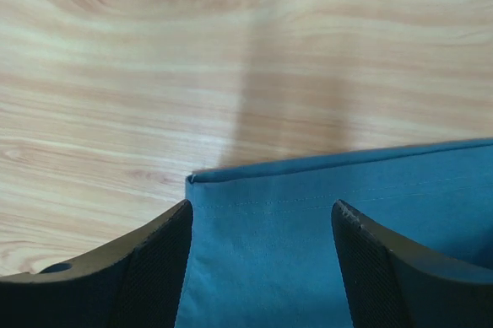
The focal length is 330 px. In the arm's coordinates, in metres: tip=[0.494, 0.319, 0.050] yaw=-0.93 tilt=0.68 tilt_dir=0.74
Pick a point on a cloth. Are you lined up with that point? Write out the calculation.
Cloth: at (263, 302)
Going straight down, the gripper lands at: (266, 193)
Gap right in the picture ≈ -0.001 m
Gap up in the picture ≈ -0.063 m
Picture right, in the arm's axes = (cos(yaw), sin(yaw)) = (cos(-0.93), sin(-0.93)) = (0.598, -0.802)
Picture up, in the arm's axes = (-sin(yaw), cos(yaw)) = (0.802, 0.598)
Move = gap right * picture right + gap up * picture up = -0.001 * (0.598, -0.802) + (-0.063) * (0.802, 0.598) = (-0.051, -0.037) m
Target = tip + move = (0.494, 0.319) + (-0.051, -0.037) = (0.443, 0.282) m
Length of the move = sqrt((-0.051)^2 + (-0.037)^2) = 0.063 m
Lined up (within 0.02 m)? 0.063 >= 0.02, so no
